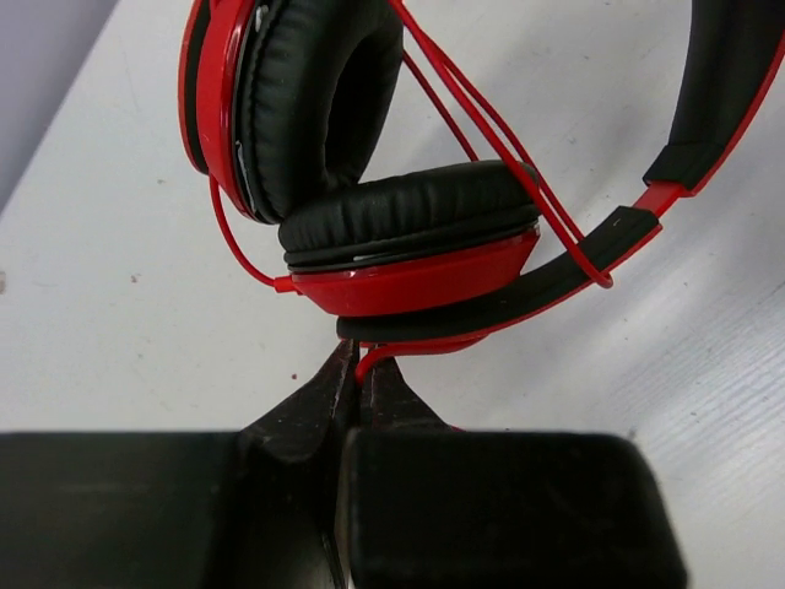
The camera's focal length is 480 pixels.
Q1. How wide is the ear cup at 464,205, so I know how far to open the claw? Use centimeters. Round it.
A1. Roughly 2 centimetres

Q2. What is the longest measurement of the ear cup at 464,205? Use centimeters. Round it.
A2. Roughly 7 centimetres

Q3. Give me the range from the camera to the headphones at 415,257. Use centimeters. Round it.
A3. Roughly 12 centimetres

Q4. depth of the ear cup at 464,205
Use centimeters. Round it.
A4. Roughly 12 centimetres

